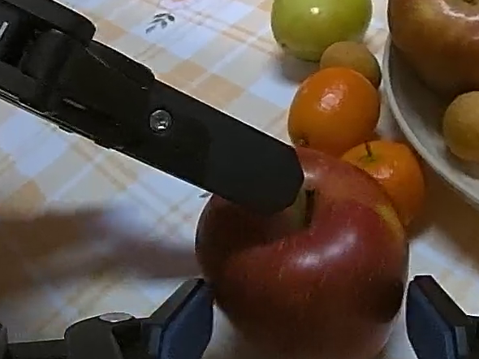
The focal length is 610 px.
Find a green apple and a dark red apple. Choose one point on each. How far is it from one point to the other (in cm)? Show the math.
Green apple: pixel (321, 6), depth ~ 26.9 cm
Dark red apple: pixel (307, 281), depth ~ 12.8 cm
Gap across the image ~ 9.3 cm
Depth gap = 26.9 - 12.8 = 14.1 cm
Total distance = sqrt(gap across the image**2 + depth gap**2) = sqrt(9.3**2 + 14.1**2) = 16.9 cm
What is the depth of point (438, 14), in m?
0.218
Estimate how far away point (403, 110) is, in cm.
23.0
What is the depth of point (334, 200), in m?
0.138
